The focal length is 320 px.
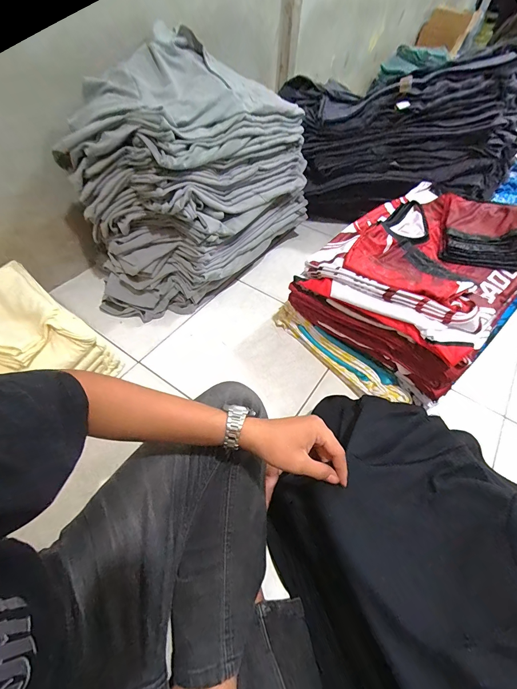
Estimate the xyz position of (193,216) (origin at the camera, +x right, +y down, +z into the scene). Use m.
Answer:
(-0.143, -0.283, 0.700)

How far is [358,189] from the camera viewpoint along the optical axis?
1.000 meters

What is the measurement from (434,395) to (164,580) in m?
0.556

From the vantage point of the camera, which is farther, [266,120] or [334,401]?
[266,120]

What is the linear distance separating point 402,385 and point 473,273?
31.5 centimetres

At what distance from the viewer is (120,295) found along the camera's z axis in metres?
0.804

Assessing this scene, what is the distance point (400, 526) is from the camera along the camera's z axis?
466 millimetres

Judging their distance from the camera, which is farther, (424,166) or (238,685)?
(424,166)

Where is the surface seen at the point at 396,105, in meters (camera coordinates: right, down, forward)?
(0.356, -0.615, 0.818)

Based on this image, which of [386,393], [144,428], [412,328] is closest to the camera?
[144,428]

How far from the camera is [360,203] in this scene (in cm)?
104.0

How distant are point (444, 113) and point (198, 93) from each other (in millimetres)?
641

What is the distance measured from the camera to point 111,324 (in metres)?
0.837

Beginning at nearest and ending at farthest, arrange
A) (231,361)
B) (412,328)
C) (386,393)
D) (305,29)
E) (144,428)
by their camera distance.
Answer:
1. (144,428)
2. (412,328)
3. (386,393)
4. (231,361)
5. (305,29)

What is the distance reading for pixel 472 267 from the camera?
2.426 feet

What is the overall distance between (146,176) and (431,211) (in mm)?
692

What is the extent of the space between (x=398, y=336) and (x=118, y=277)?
0.657 metres

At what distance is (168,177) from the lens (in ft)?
1.972

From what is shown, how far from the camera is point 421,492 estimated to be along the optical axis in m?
0.462

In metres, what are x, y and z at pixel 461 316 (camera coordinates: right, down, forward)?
(0.345, -0.047, 0.539)

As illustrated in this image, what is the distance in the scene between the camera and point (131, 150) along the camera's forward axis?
553 mm

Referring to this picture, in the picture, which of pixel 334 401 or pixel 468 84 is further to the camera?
pixel 468 84

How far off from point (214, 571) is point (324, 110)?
1.077 m
